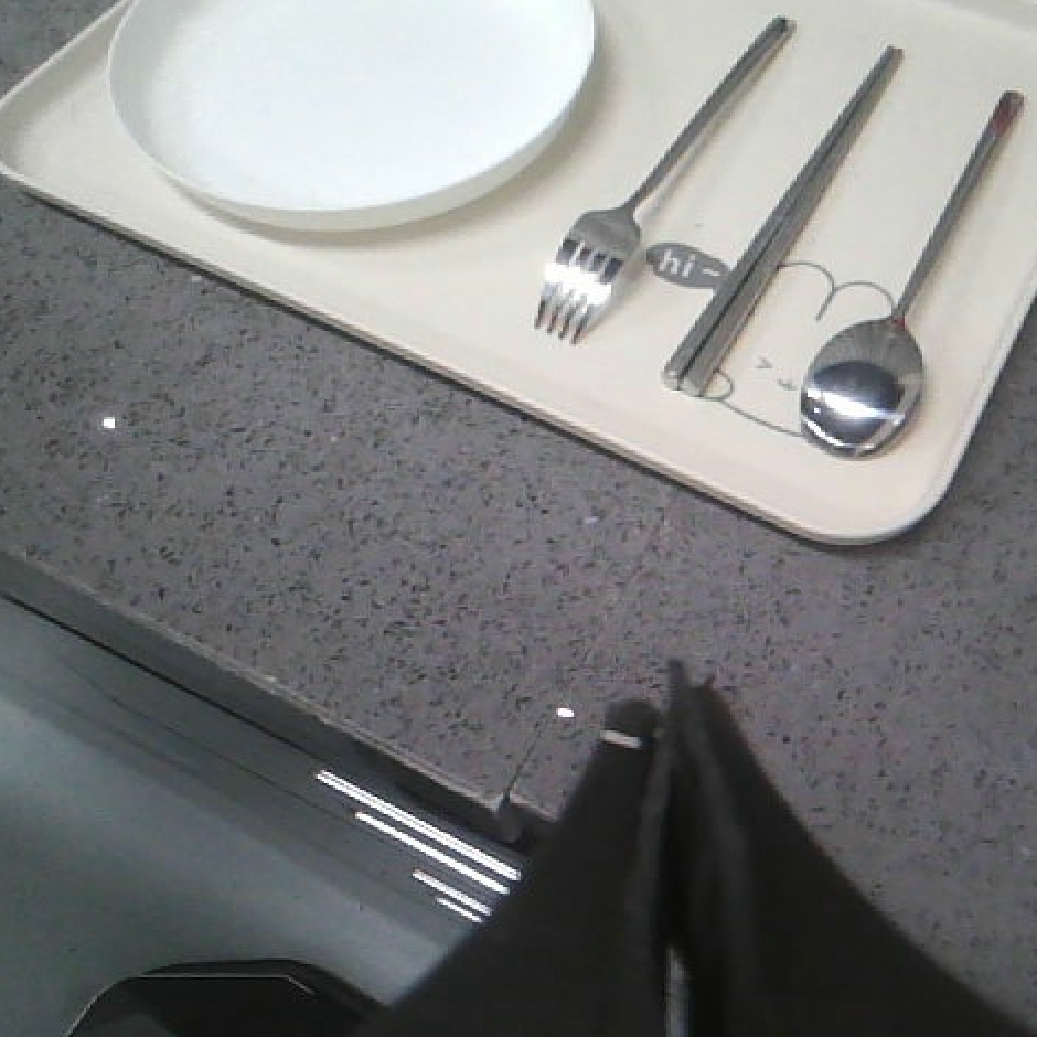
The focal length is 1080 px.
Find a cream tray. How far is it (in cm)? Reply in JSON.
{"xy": [1011, 309], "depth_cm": 37.0}
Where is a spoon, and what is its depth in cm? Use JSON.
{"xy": [892, 340], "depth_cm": 35.0}
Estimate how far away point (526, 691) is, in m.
0.304
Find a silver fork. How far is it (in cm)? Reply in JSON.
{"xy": [627, 208], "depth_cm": 38.1}
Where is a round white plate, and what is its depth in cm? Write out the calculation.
Pixel: (354, 89)
Edges: (115, 105), (572, 105)
Span in pixels = 572 − 115 = 457 px
Actual span ≈ 17.1 cm
Depth = focal length × actual span ÷ span in pixels = 1080 × 17.1 ÷ 457 = 40.4 cm
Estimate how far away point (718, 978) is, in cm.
6.7
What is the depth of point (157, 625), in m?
0.315
